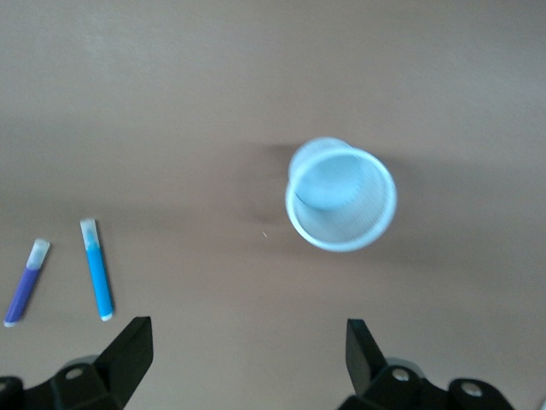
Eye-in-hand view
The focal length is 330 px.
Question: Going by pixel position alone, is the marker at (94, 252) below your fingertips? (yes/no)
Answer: No.

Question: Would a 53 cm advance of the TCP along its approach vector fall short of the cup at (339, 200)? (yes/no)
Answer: No.

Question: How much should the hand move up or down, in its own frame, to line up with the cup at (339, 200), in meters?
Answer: up 0.042

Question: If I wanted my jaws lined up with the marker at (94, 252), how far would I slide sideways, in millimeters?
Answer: left 203

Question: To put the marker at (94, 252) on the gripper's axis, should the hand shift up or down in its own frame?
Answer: down

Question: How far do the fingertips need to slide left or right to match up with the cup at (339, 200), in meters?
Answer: right 0.086

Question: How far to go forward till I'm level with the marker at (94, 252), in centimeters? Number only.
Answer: 22.9

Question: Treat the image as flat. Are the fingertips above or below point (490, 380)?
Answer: Above.

